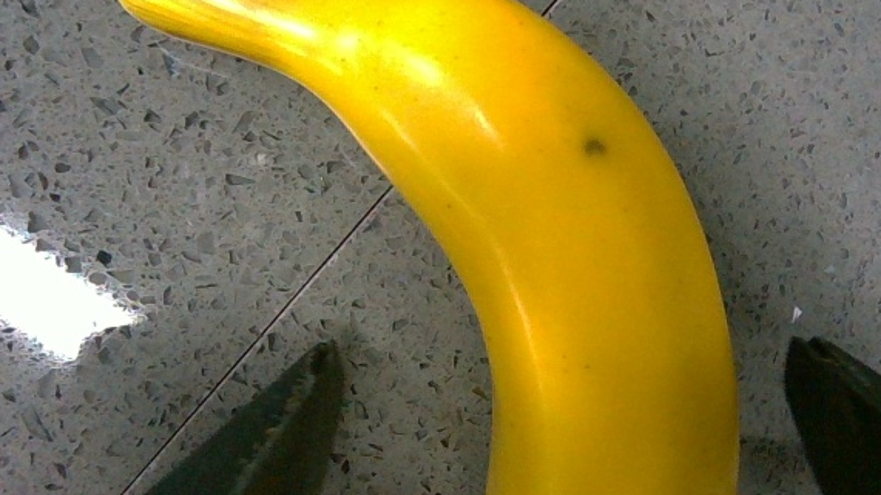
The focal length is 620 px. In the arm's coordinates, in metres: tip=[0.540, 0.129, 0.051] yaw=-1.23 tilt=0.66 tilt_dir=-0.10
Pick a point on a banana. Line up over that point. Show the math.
Banana: pixel (546, 187)
Going straight down, the gripper lands at: (543, 354)
Error right in the picture ≈ -0.006 m
Error up in the picture ≈ 0.026 m
Picture right, in the arm's axes = (cos(yaw), sin(yaw)) = (cos(-1.23), sin(-1.23)) = (0.334, -0.942)
Picture up, in the arm's axes = (-sin(yaw), cos(yaw)) = (0.942, 0.334)
Move = error right × picture right + error up × picture up = -0.006 × (0.334, -0.942) + 0.026 × (0.942, 0.334) = (0.022, 0.014) m
Goal = tip + move = (0.540, 0.129) + (0.022, 0.014) = (0.562, 0.143) m
Distance to move = √(0.022² + 0.014²) = 0.026 m
Lined up to begin with (within 0.02 m)? 0.026 ≥ 0.02, so no
